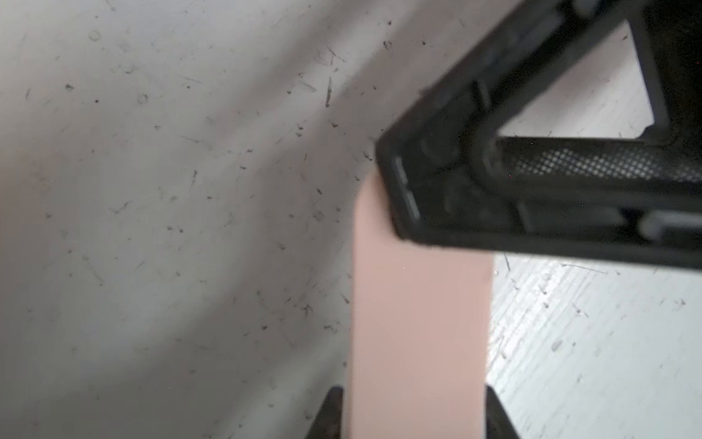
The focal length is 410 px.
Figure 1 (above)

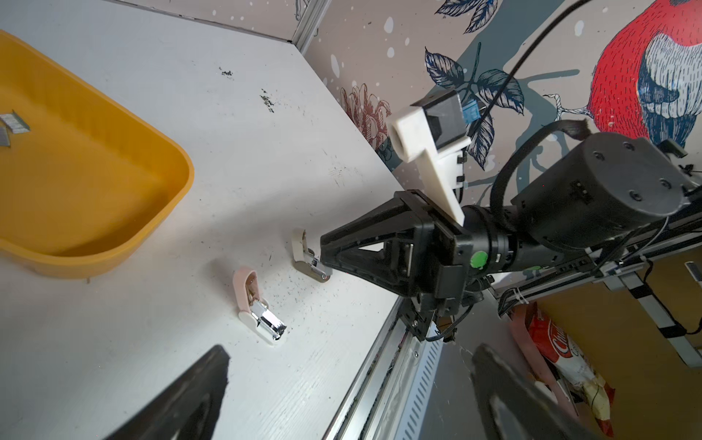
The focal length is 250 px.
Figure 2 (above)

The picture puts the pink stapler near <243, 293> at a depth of 11 inches.
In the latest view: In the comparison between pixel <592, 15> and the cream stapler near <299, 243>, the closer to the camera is the cream stapler near <299, 243>.
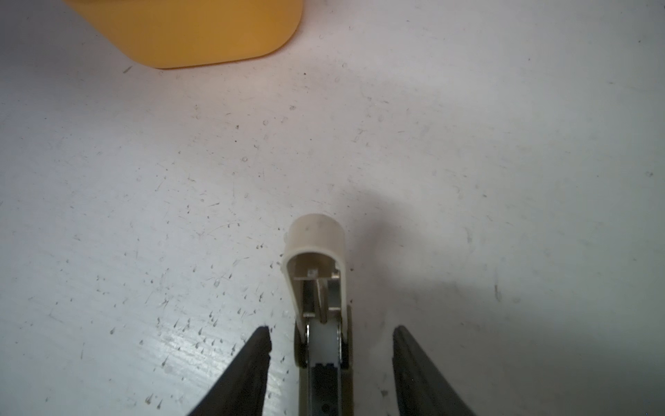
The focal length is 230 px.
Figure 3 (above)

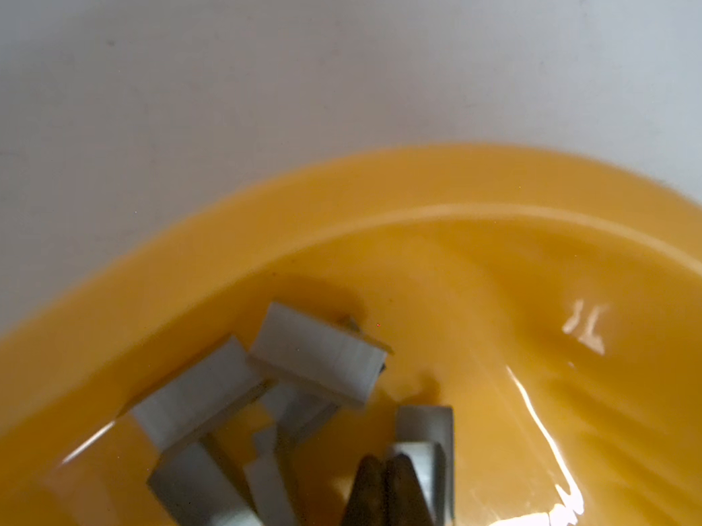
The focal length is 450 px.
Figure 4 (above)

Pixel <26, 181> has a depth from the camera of 4 inches.
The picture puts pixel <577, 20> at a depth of 4 inches.
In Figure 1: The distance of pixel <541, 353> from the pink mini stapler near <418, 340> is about 4 inches.
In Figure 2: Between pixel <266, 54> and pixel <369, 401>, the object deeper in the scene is pixel <266, 54>.
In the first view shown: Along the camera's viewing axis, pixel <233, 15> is 6 inches out.
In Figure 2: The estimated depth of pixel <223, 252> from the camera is 13 inches.
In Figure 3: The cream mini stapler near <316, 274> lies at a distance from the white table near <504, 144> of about 6 inches.
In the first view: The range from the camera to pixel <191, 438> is 6 inches.
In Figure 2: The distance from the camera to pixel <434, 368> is 18 inches.
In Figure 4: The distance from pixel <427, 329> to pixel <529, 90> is 2 inches.
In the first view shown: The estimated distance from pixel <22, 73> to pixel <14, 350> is 3 inches.
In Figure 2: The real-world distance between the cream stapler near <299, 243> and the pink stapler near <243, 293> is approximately 4 inches.
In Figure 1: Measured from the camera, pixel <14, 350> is 6 inches away.
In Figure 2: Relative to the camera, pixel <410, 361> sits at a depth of 17 inches.
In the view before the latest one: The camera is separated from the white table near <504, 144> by 6 inches.
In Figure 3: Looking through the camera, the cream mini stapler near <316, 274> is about 3 inches away.
